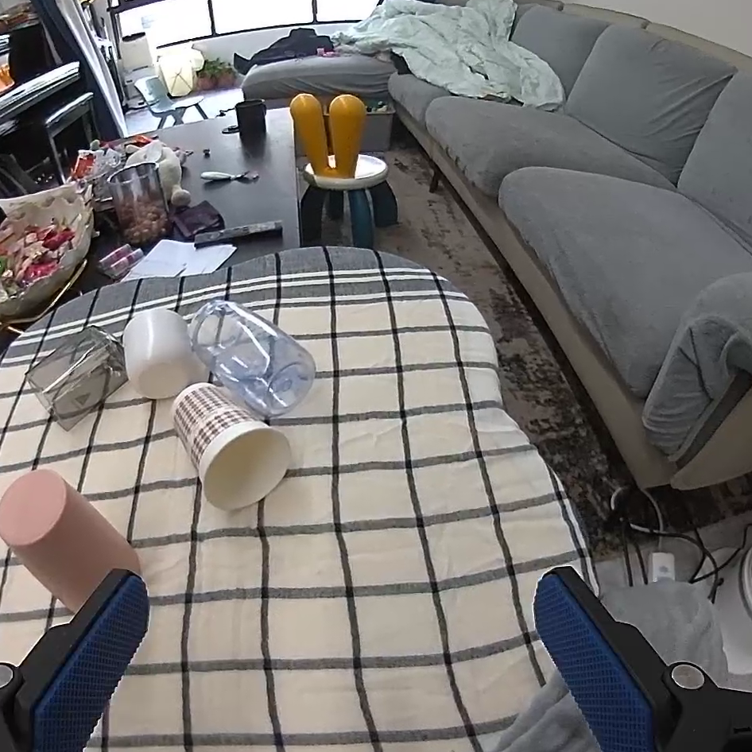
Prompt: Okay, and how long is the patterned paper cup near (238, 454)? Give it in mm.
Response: Roughly 102 mm at its longest.

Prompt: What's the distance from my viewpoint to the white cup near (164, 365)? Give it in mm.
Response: I'd say 418 mm.

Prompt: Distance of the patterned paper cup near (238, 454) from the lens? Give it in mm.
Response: Roughly 347 mm from the viewpoint.

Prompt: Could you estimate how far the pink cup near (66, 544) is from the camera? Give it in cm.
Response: 26.6 cm or so.

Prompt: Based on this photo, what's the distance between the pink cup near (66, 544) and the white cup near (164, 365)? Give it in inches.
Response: My estimate is 7.9 in.

